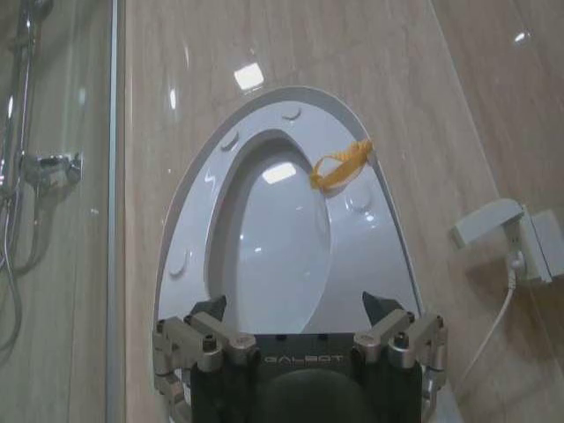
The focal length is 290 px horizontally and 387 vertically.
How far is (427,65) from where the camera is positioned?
87.5 centimetres

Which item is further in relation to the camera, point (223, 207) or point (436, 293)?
point (436, 293)

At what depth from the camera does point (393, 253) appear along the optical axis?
0.353 meters

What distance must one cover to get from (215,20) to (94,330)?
2.903 feet

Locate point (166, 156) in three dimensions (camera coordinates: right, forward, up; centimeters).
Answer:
(-41.4, 99.2, 15.3)

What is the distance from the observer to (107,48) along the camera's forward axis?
3.622 feet

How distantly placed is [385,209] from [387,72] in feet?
2.101

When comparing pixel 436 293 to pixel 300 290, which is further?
pixel 436 293

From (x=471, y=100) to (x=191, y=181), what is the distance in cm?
75.4

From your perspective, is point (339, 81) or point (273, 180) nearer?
point (273, 180)

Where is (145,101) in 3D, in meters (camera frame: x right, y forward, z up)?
(-0.519, 1.060, 0.316)

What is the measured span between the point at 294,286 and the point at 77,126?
1.014 meters

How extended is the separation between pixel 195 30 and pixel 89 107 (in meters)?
0.444

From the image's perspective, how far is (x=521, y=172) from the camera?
2.088ft

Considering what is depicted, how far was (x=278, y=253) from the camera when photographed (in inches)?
18.83

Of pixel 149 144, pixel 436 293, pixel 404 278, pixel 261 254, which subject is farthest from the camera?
pixel 149 144

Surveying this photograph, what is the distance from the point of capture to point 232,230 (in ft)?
1.662

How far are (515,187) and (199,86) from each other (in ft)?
3.151

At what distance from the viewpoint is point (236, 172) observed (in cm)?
52.7

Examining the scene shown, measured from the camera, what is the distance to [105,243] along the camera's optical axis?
0.909 meters

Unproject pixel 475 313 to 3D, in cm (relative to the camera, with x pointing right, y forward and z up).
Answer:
(46.5, 69.0, -18.0)

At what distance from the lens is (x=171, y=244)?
1.566ft

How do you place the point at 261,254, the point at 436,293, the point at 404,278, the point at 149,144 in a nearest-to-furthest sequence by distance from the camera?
the point at 404,278 < the point at 261,254 < the point at 436,293 < the point at 149,144
